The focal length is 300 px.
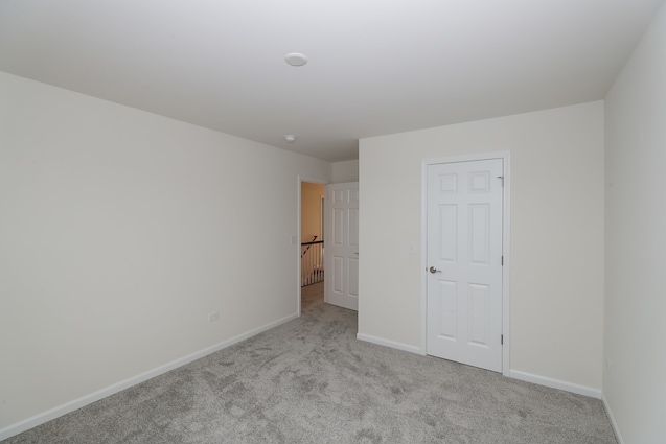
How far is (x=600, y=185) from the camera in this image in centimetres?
244

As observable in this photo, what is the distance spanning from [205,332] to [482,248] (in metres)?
3.03

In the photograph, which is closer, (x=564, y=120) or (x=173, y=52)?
(x=173, y=52)

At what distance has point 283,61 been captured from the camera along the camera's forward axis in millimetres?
1819

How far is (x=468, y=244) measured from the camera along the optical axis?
3018mm

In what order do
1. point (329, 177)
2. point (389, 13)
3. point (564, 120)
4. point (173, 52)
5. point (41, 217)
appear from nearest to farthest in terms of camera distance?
point (389, 13)
point (173, 52)
point (41, 217)
point (564, 120)
point (329, 177)

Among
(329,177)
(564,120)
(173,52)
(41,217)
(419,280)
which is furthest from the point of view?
(329,177)

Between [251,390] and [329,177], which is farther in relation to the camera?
[329,177]

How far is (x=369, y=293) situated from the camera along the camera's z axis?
12.0 feet

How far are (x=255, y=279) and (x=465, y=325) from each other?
2501 millimetres

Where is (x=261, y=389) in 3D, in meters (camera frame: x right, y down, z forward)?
(-0.61, 1.44, 2.58)

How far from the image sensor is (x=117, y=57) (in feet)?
5.92

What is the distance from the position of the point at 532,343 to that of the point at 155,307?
3.49 meters

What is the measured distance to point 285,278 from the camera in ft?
14.3

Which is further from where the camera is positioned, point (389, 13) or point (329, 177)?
point (329, 177)

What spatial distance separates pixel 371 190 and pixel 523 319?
199 centimetres

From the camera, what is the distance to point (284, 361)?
308 centimetres

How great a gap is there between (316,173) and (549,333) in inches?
141

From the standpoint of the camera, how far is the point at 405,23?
1.47 metres

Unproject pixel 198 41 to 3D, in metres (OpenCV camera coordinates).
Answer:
(-0.73, -0.98, 1.62)

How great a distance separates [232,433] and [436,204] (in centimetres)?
267

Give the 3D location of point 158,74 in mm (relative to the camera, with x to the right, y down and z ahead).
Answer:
(-1166, -984, 2011)

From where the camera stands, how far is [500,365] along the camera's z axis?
2.87 m
